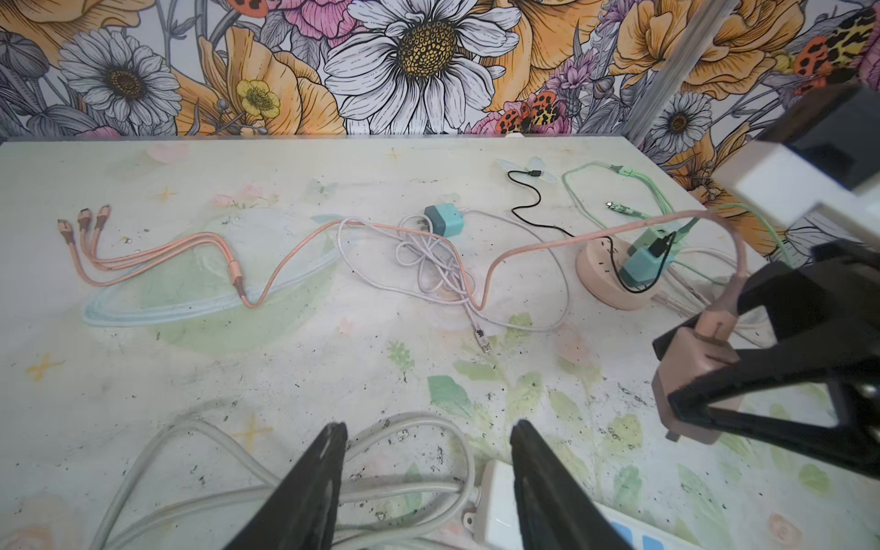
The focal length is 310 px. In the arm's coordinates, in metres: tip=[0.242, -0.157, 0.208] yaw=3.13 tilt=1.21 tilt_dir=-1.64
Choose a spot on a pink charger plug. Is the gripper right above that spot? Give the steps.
Pink charger plug: pixel (695, 362)
Spot straight below the gripper: (385, 518)
Gap right in the image ≈ 0.156 m
Gap up in the image ≈ 0.051 m
Image right, in the arm's axes = (cos(yaw), sin(yaw)) = (cos(3.13), sin(3.13)) = (-1.000, 0.012)
Image up, in the arm's axes = (-sin(yaw), cos(yaw)) = (-0.012, -1.000)
Move = gap right × image right + gap up × image up = 0.156 × (-1.000, 0.012) + 0.051 × (-0.012, -1.000) = (-0.157, -0.049) m
Goal = tip + move = (0.242, -0.157) + (-0.157, -0.049) = (0.085, -0.206) m
Distance to move = √((-0.157)² + (-0.049)²) = 0.164 m
Lined up (within 0.02 m)? 0.164 ≥ 0.02, so no
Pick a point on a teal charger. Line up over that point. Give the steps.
Teal charger: pixel (443, 220)
Spot straight below the gripper: (385, 518)
Gap right in the image ≈ 0.051 m
Gap up in the image ≈ 0.297 m
Image right, in the arm's axes = (cos(yaw), sin(yaw)) = (cos(3.13), sin(3.13)) = (-1.000, 0.012)
Image up, in the arm's axes = (-sin(yaw), cos(yaw)) = (-0.012, -1.000)
Move = gap right × image right + gap up × image up = 0.051 × (-1.000, 0.012) + 0.297 × (-0.012, -1.000) = (-0.055, -0.296) m
Goal = tip + move = (0.242, -0.157) + (-0.055, -0.296) = (0.187, -0.453) m
Distance to move = √((-0.055)² + (-0.296)²) = 0.301 m
Lined up before the move (within 0.02 m)? 0.301 ≥ 0.02, so no
